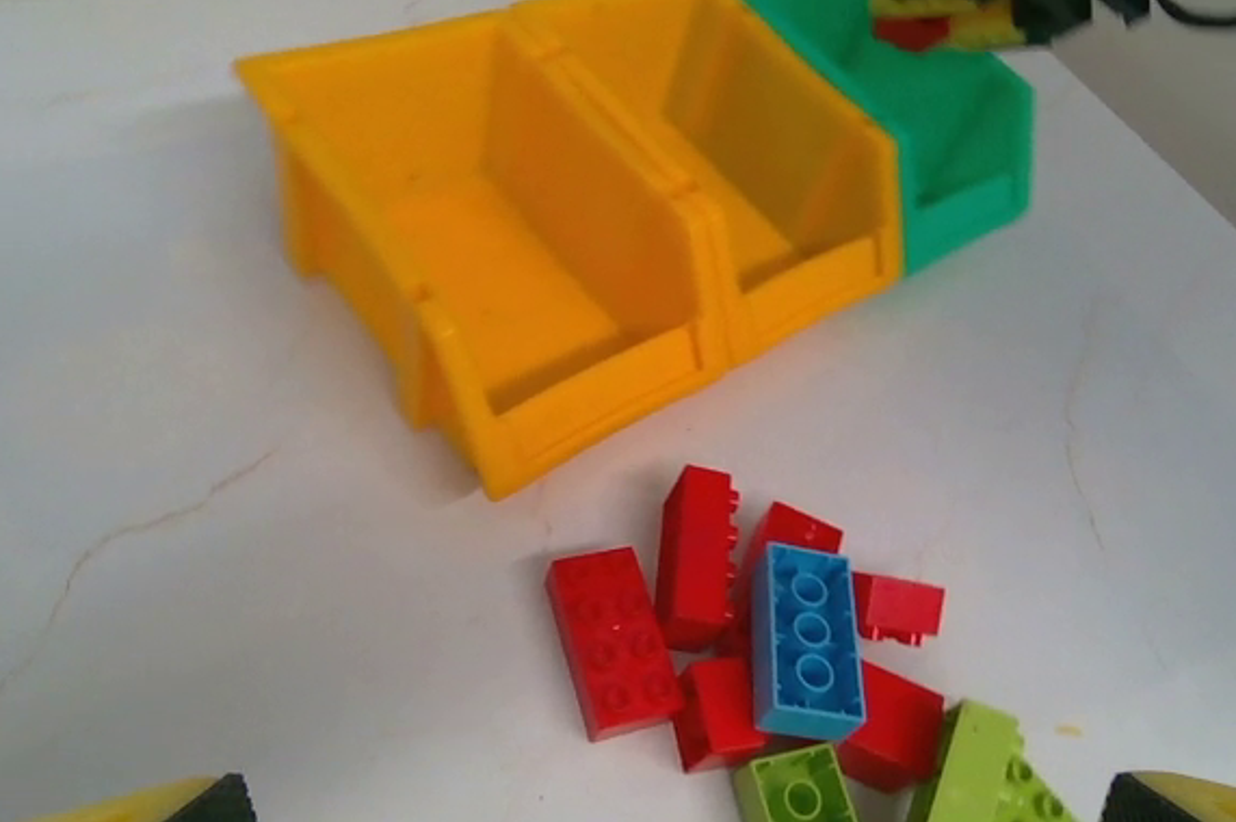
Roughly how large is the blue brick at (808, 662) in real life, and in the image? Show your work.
Physical size ≈ 6.7 cm
Opposite edges: (806, 549), (810, 738)
Size in pixels = sqrt((810 - 806)^2 + (738 - 549)^2) = 189 px
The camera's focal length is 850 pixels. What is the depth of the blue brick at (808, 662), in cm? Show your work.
Depth = focal length * physical size / size in pixels = 850 * 6.7 / 189 = 30.1 cm
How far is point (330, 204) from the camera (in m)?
0.293
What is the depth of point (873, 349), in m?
0.434
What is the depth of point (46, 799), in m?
0.249
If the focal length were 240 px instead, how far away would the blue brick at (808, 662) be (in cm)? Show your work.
Depth = focal length * physical size / size in pixels = 240 * 6.7 / 189 = 8.5 cm
